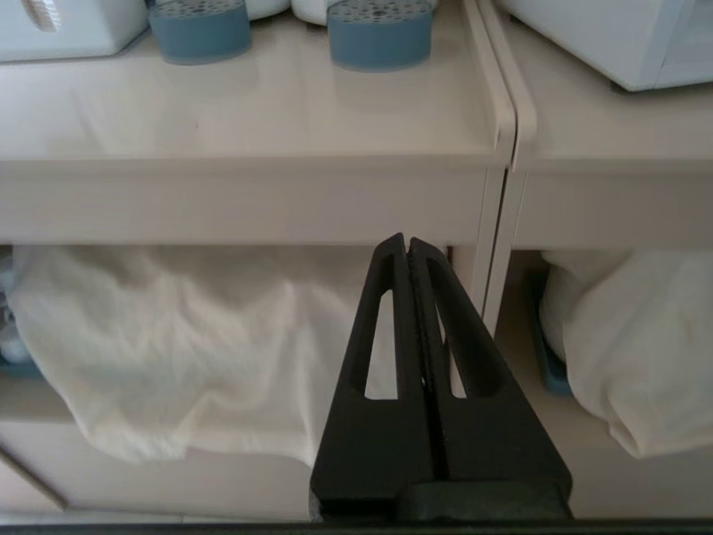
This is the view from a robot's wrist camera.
Prompt: How far is the surface at <81, 117> located from the white cloth @ <186, 350> in cm?
Response: Going straight from the surface at <81, 117> to the white cloth @ <186, 350> covers 39.5 cm.

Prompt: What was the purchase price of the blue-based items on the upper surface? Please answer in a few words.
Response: Cannot be determined from the photo.

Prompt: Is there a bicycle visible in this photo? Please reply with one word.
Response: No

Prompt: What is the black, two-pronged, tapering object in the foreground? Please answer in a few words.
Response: A robotic gripper.

Prompt: From where this photo was taken, how far away is the white cloth @ <186, 350> in cm?
Response: The camera depth at the white cloth @ <186, 350> is 77.7 cm.

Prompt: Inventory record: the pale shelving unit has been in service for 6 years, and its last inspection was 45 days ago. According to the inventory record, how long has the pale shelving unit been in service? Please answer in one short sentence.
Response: The pale shelving unit has been in service for 6 years.

